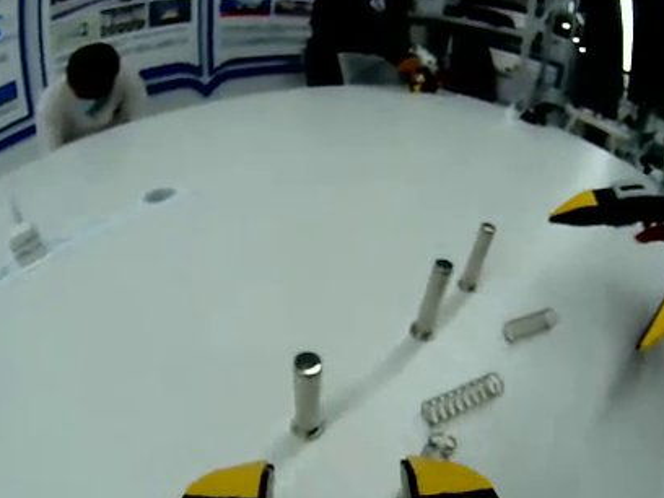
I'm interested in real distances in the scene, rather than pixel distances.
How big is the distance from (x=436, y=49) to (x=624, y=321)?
270.2cm

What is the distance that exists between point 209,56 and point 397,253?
2.151 m

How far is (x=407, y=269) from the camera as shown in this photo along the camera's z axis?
28.1cm

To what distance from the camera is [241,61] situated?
202.1 centimetres

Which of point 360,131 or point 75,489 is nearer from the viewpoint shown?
point 75,489

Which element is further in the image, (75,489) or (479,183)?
(479,183)

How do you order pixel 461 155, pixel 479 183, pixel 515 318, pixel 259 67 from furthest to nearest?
pixel 259 67 → pixel 461 155 → pixel 479 183 → pixel 515 318

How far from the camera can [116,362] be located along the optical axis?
0.183m

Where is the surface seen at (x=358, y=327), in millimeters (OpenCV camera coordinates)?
(18, 52, 223)

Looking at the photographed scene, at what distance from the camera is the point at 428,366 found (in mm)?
198

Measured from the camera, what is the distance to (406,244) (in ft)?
1.024

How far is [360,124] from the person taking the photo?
701 mm

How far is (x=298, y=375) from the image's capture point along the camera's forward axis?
0.126 metres

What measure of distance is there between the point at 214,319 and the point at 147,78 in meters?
2.033

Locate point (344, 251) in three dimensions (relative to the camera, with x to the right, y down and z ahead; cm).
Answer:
(1.0, 0.2, 29.7)

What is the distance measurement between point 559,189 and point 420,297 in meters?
0.457

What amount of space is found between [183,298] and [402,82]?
5.311 feet

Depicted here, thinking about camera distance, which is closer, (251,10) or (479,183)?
(479,183)

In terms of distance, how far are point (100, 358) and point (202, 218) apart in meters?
0.183

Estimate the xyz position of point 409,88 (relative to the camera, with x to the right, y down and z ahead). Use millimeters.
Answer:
(324, -694, 1339)

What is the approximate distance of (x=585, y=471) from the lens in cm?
13.0

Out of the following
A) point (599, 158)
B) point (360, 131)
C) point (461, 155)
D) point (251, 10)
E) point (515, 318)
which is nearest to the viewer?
point (515, 318)

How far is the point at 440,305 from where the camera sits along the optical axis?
20.1 cm
